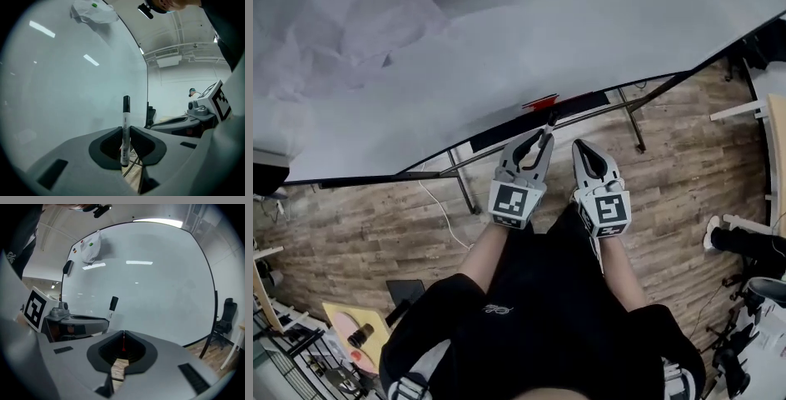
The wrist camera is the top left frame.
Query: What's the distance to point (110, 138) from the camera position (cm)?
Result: Approximately 7.0 cm.
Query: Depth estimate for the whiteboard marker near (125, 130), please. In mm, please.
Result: Approximately 108 mm.
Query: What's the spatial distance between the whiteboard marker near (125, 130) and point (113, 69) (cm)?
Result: Approximately 22.3 cm.
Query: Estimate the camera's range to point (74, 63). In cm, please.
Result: Approximately 10.5 cm.
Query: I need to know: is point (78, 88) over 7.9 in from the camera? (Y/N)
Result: N.
